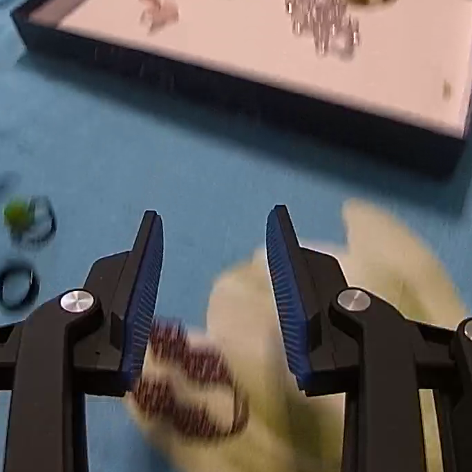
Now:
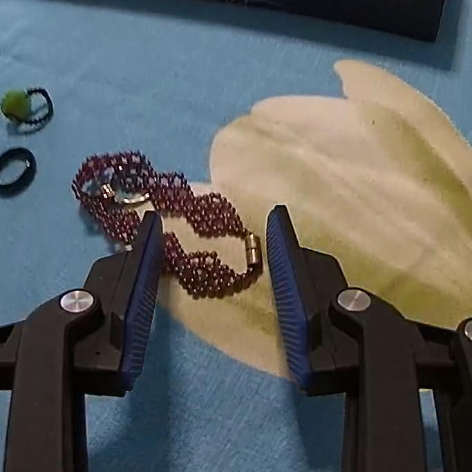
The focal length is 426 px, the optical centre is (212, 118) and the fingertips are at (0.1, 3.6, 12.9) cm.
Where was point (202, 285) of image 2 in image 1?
[193, 431]
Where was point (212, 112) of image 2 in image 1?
[214, 252]
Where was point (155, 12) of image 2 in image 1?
[164, 116]
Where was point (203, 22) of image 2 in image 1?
[212, 137]
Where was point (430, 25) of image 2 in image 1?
[447, 164]
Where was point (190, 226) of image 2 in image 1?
[185, 374]
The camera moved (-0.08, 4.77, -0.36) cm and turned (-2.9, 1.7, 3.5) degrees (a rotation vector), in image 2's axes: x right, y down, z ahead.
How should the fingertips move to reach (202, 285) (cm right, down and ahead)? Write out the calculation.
Same point in image 1: (193, 431)
Lens distortion: too large to triangulate
Depth by eye ≈ 12.2 cm
Right of the camera ≈ -0.3 cm
Down from the camera ≈ 5.0 cm
From the fingertips = (right, down, depth) - fingertips = (-0.3, 5.0, 12.2) - (0.1, 3.6, 12.9) = (-0.4, 1.4, -0.7) cm
Between the fingers? maybe
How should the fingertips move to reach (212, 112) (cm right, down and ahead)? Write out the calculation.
Same point in image 1: (214, 252)
Lens distortion: small
With the camera's turn undone = (214, 252) rotated by (2.9, -1.7, -3.5) degrees = (209, 229)
Parallax in y = 229 - 112 = 117 px
Pixels from centre = 229 - 118 = 111 px
Depth = (focal length · move down - pixels from centre · move ahead) / parallax = (426 · 4.77 - 111 · (-0.36)) / 117 = (2032.02 - (-39.96)) / 117 = 2071.98 / 117 = 17.7 cm
Right of the camera = (x - centre x) · depth / focal length = (212 - 212) · 17.7 / 426 = 0.0 cm
Down from the camera = (y - centre y) · depth / focal length = (112 - 118) · 17.7 / 426 = -0.2 cm
From the fingertips = (right, down, depth) - fingertips = (0.0, -0.2, 17.7) - (0.1, 3.6, 12.9) = (-0.1, -3.8, 4.8) cm
Between the fingers? no
